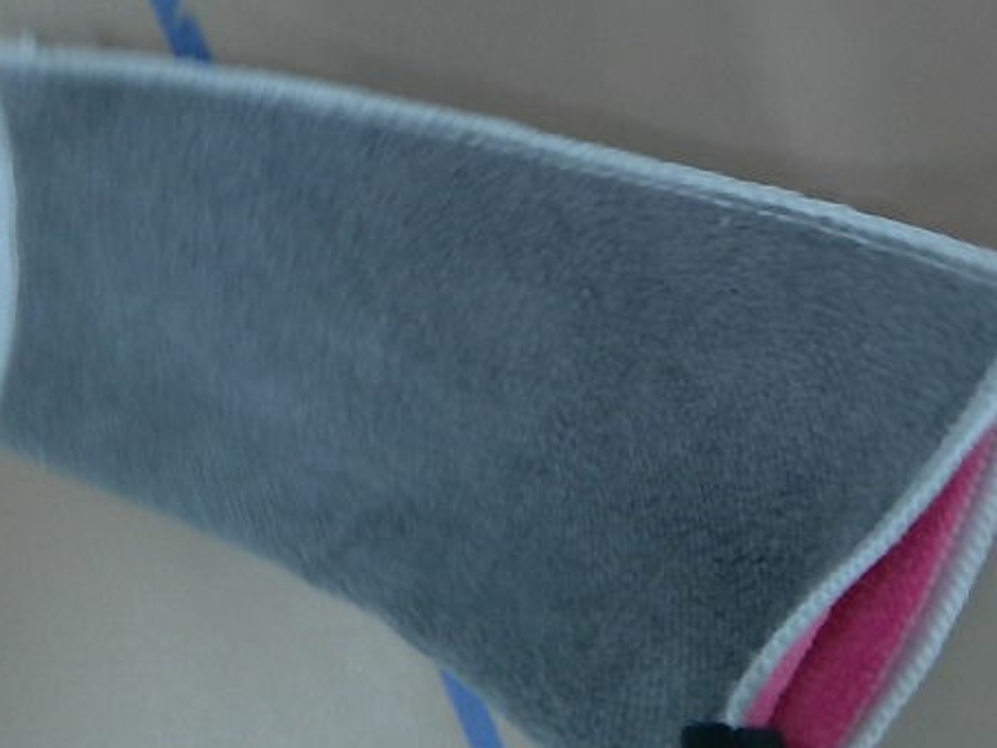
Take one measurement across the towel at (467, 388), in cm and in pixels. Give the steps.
Physical size ~ 12.3 cm
Edges: (406, 636), (532, 129)
Size in pixels = sqrt((532 - 406)**2 + (636 - 129)**2) = 522 px
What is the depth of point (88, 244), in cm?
24.8
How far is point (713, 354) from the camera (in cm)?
20.3
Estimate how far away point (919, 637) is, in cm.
21.7
